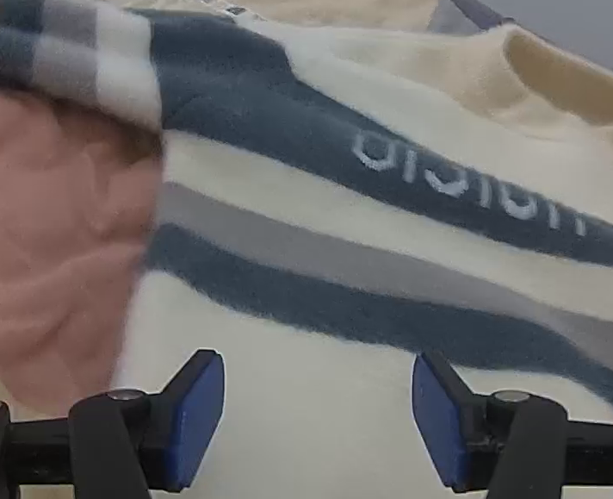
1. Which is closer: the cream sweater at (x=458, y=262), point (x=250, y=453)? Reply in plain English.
Of the cream sweater at (x=458, y=262) and point (x=250, y=453), the one in front from the camera's view is point (x=250, y=453).
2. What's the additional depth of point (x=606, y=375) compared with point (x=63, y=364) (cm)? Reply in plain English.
Point (x=606, y=375) sits deeper in the scene than point (x=63, y=364), by 6.4cm.
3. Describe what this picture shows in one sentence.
Two dark gripper fingers with blue pads are in front of a cream garment with navy and grey stripes, with a pink piece of cloth to the left.
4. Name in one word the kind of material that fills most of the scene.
Fabric
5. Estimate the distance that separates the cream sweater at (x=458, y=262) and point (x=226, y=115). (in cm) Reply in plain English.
The segment joining the cream sweater at (x=458, y=262) and point (x=226, y=115) has a length of 14.3cm.
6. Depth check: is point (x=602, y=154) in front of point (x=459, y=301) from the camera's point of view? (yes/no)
No
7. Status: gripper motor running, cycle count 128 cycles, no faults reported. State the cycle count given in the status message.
The cycle count is 128 cycles.
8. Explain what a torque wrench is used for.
A torque wrench is used to tighten a bolt or nut to a specific torque.
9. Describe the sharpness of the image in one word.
Blurry
